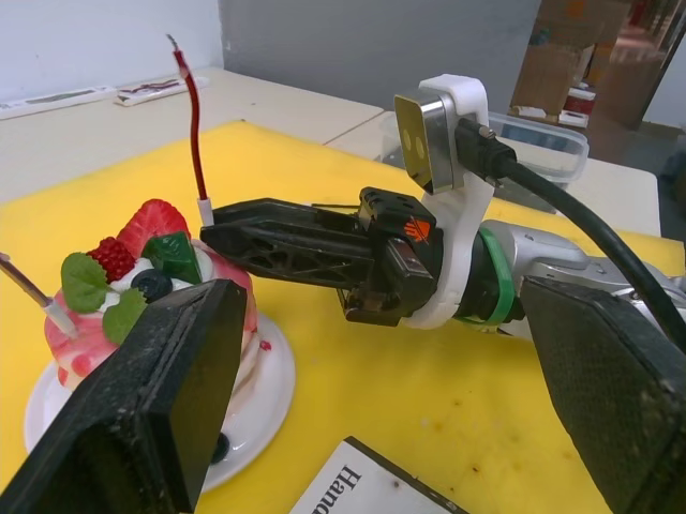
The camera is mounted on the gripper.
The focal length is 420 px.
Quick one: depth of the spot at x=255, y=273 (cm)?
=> 18.9 centimeters
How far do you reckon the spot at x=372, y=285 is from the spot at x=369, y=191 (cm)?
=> 4.5 centimeters
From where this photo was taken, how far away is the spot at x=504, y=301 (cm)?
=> 18.5 centimeters
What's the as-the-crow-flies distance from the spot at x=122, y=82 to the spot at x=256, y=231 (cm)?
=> 73.6 centimeters
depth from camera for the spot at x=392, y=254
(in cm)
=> 17.0 centimeters
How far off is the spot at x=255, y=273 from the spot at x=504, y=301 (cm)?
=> 11.0 centimeters
